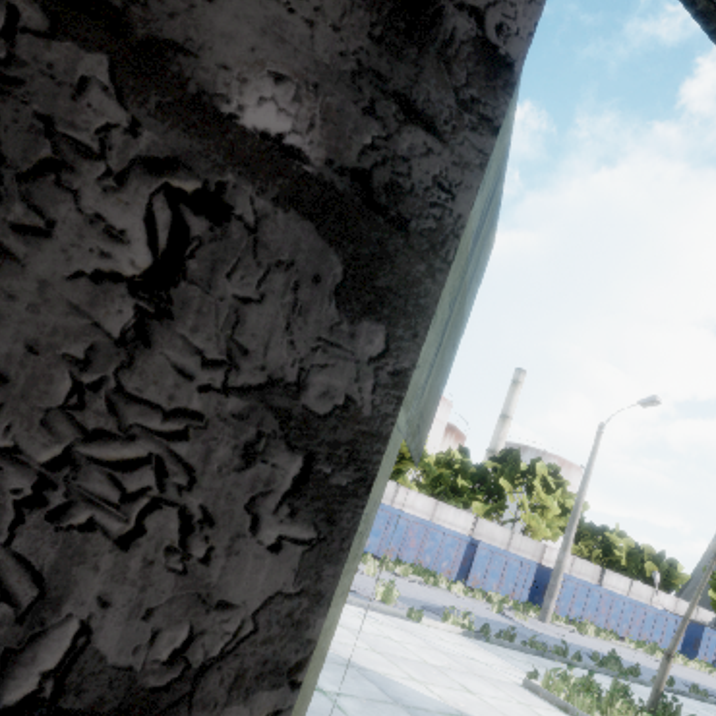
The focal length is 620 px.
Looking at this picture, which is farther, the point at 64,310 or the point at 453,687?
the point at 453,687

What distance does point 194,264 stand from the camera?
1.16m

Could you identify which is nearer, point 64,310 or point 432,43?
point 64,310

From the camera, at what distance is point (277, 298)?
1242 millimetres

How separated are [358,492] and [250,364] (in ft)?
1.20

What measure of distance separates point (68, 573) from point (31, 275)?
1.65 ft

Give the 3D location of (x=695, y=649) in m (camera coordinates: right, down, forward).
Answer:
(19.75, 17.11, 34.98)

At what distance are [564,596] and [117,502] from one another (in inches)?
1288

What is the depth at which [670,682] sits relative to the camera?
17.3 metres

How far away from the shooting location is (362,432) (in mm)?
1327

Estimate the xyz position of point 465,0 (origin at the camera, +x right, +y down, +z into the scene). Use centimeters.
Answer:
(25, -82, 150)

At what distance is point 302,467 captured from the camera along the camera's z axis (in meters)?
1.26

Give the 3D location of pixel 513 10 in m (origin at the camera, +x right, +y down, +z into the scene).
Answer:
(0.38, -0.84, 1.57)

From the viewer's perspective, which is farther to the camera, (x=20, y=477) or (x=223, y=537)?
(x=223, y=537)

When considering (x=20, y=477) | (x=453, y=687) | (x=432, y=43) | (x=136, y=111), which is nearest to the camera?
(x=20, y=477)

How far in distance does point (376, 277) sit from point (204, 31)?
22.1 inches

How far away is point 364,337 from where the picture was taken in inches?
52.6

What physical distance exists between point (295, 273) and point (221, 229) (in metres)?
0.17

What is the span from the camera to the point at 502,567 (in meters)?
27.9

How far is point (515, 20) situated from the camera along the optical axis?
5.16 feet

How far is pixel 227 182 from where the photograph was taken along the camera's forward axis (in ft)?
3.93

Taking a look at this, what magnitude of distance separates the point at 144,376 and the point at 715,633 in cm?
4401

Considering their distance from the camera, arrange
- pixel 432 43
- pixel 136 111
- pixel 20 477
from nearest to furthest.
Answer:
1. pixel 20 477
2. pixel 136 111
3. pixel 432 43
